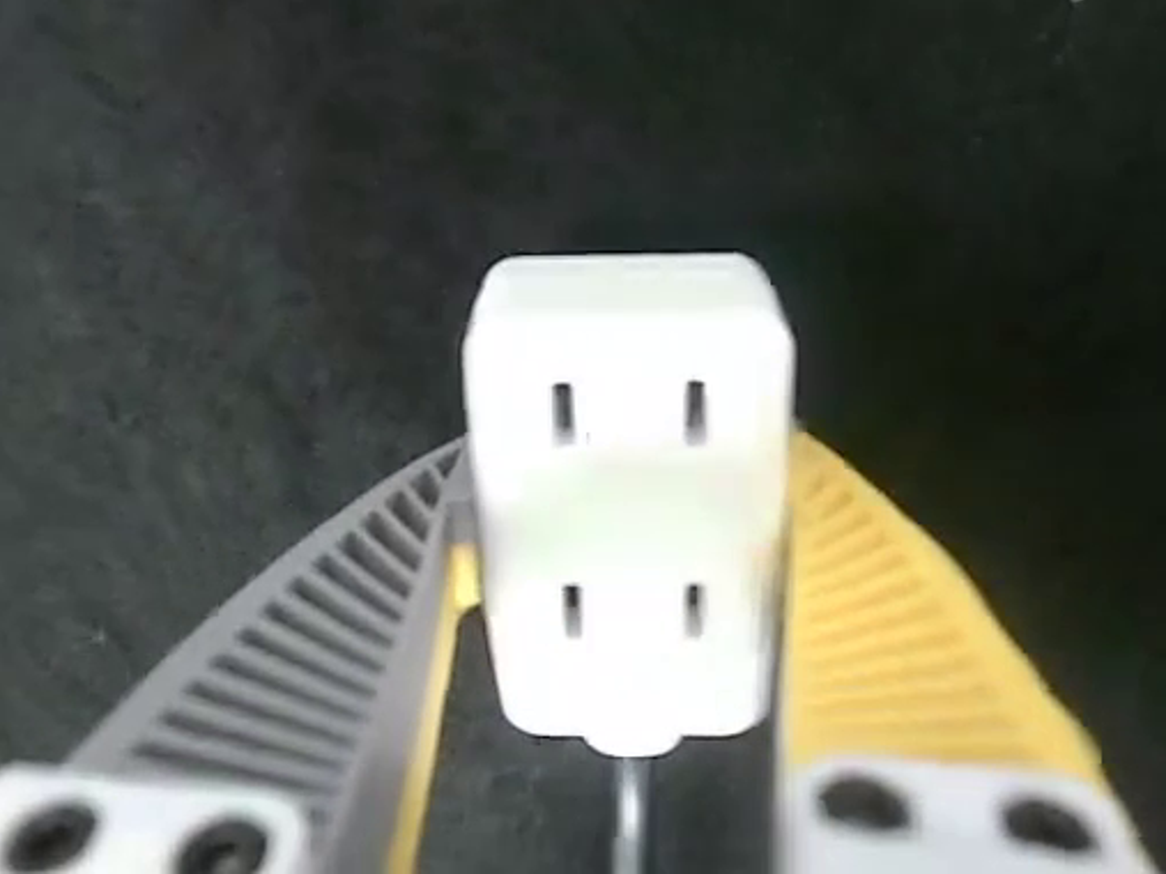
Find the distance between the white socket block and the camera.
94 millimetres

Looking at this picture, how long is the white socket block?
53 millimetres

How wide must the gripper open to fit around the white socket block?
30 millimetres

